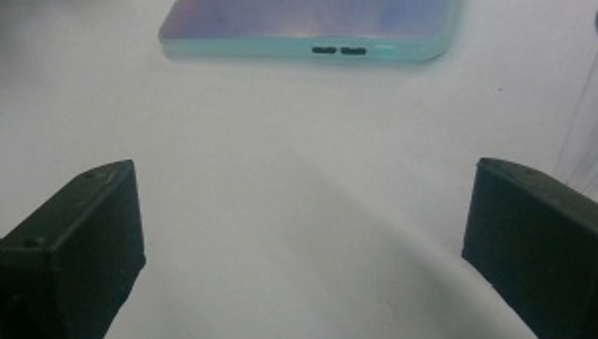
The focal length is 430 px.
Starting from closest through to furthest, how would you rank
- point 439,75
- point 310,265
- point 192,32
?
point 310,265
point 439,75
point 192,32

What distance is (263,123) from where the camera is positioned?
18.3 cm

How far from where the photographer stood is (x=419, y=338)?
121 mm

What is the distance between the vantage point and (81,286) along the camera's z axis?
7.0 centimetres

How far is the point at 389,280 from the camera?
13.2cm

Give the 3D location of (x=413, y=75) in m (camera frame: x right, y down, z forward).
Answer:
(0.044, -0.036, 0.172)

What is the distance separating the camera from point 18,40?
297mm

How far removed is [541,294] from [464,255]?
0.030m

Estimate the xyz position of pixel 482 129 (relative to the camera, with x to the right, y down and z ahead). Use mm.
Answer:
(62, -14, 150)

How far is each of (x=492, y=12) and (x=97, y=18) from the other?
9.17 inches

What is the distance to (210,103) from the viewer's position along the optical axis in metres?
0.200

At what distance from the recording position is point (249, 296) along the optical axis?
0.143 meters

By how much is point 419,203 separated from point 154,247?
10.2 centimetres

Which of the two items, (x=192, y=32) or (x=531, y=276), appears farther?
(x=192, y=32)

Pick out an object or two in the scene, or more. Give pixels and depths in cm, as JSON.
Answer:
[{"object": "phone", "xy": [314, 6], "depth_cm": 20.5}]

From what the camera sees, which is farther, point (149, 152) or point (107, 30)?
point (107, 30)

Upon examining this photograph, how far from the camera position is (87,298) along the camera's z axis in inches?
2.83
